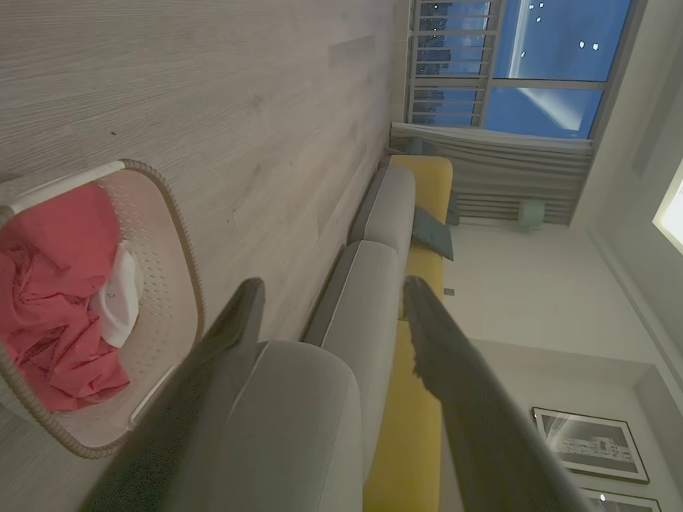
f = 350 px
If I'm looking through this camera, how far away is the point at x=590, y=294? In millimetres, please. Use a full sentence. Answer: Along the camera's viewing axis, the point at x=590, y=294 is 3106 mm out.
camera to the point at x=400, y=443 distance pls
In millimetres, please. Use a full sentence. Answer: From the look of it, the point at x=400, y=443 is 1687 mm from the camera.
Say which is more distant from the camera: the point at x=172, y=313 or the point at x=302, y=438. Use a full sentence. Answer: Of the pair the point at x=172, y=313 and the point at x=302, y=438, the one farther out is the point at x=302, y=438.
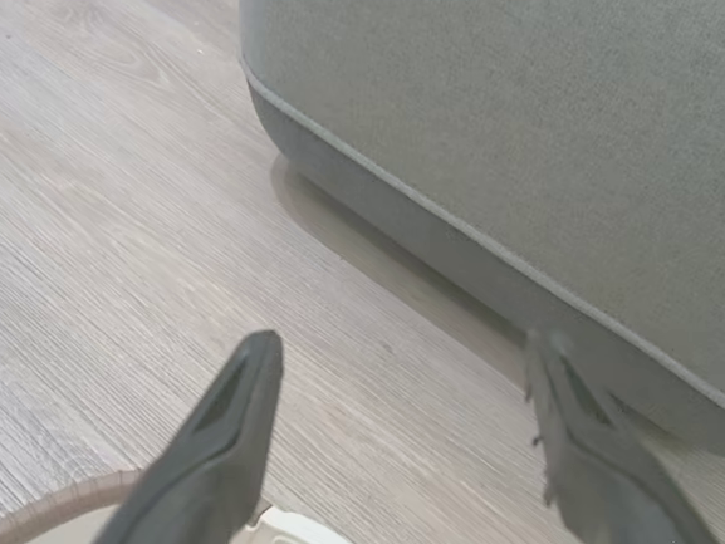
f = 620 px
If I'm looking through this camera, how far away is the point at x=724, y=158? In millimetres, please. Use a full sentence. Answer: Along the camera's viewing axis, the point at x=724, y=158 is 328 mm out.
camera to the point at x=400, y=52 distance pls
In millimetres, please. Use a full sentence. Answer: From the look of it, the point at x=400, y=52 is 427 mm from the camera.
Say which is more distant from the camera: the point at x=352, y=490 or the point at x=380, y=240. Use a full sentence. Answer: Of the pair the point at x=352, y=490 and the point at x=380, y=240, the one farther out is the point at x=380, y=240.
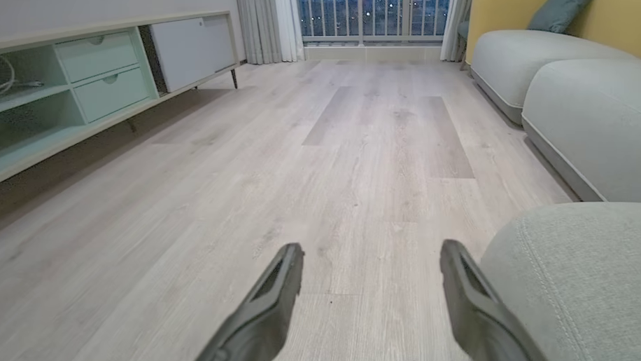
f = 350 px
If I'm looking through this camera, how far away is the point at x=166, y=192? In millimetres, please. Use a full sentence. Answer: Along the camera's viewing axis, the point at x=166, y=192 is 1358 mm out.
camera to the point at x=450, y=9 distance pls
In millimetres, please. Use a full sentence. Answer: From the look of it, the point at x=450, y=9 is 3419 mm from the camera.
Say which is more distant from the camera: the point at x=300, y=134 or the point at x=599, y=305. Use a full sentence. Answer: Of the pair the point at x=300, y=134 and the point at x=599, y=305, the one farther out is the point at x=300, y=134.
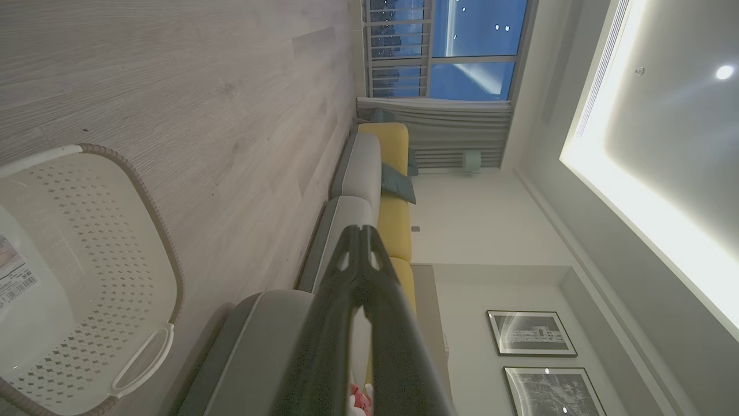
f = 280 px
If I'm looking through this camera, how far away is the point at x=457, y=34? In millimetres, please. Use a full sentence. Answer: Along the camera's viewing axis, the point at x=457, y=34 is 3664 mm out.
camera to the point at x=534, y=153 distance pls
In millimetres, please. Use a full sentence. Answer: From the look of it, the point at x=534, y=153 is 3930 mm from the camera.
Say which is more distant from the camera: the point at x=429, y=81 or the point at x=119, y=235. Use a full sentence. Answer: Of the pair the point at x=429, y=81 and the point at x=119, y=235, the one farther out is the point at x=429, y=81.
